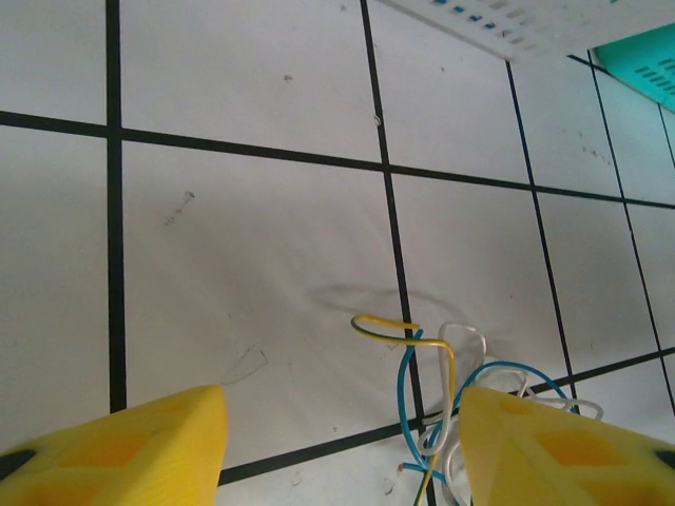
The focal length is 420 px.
| remaining end effector advance to the teal basket at (640, 60) (cm) | 24.0 |
| tool-frame move to the white basket at (512, 28) (cm) | right 8.2; up 8.1; forward 15.7 |
| vertical error from the tool axis to the teal basket at (640, 60), wrist view (cm) | up 6.6 |
| lateral correction for the teal basket at (640, 60) | right |
